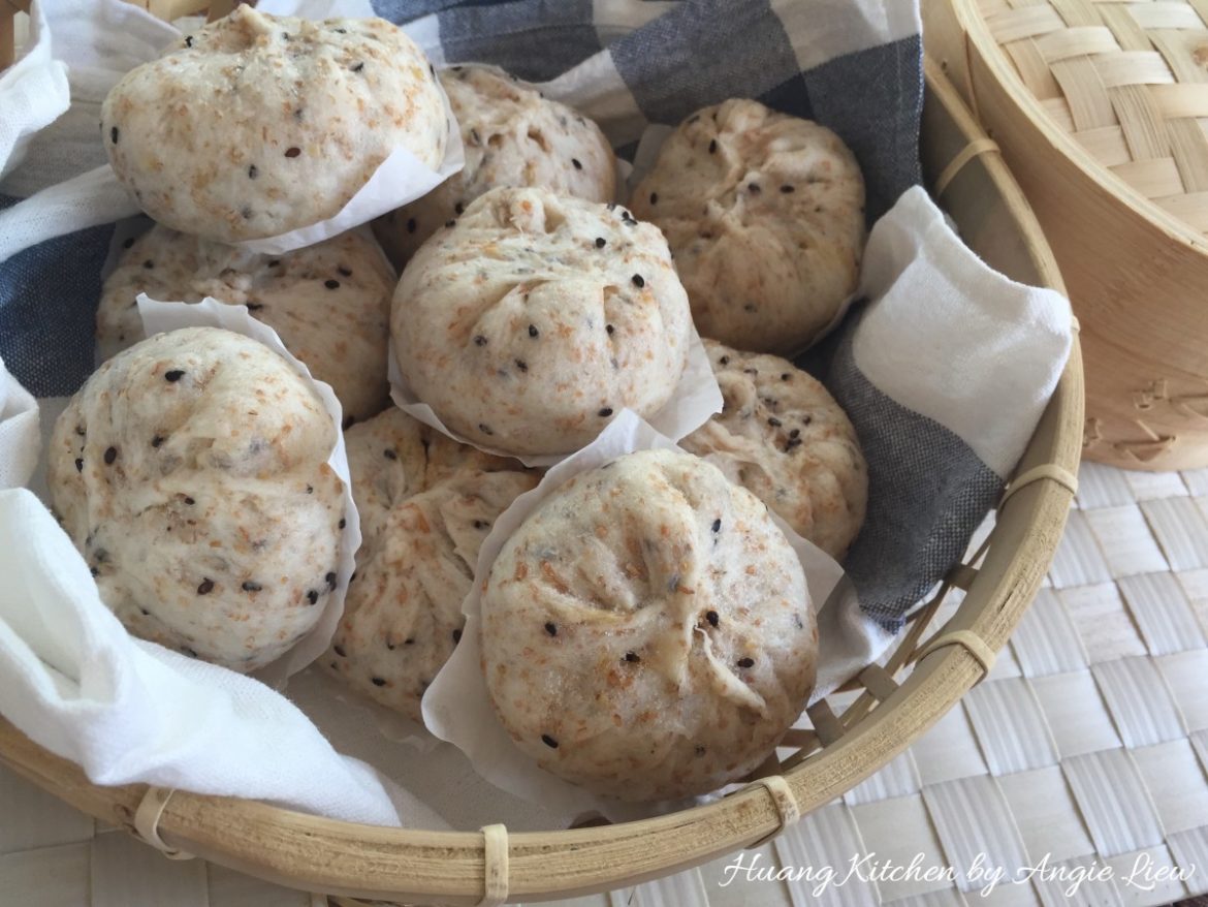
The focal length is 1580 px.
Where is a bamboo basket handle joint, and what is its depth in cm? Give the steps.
Pixel: (153, 821)
Endpoints: (148, 787), (169, 858)
Size in pixels = √((169 − 148)² + (858 − 787)²) = 74 px
Real size ≈ 1.4 cm
Depth = focal length × real size / size in pixels = 1580 × 1.4 / 74 = 29.9 cm
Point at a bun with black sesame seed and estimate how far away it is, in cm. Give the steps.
Pixel: (648, 629)
Endpoints: (639, 799), (659, 450)
Size in pixels = √((659 − 639)² + (799 − 450)²) = 350 px
Real size ≈ 7.6 cm
Depth = focal length × real size / size in pixels = 1580 × 7.6 / 350 = 34.3 cm
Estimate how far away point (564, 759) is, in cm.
34.5
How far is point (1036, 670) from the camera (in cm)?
48.5
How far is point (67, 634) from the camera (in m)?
0.299
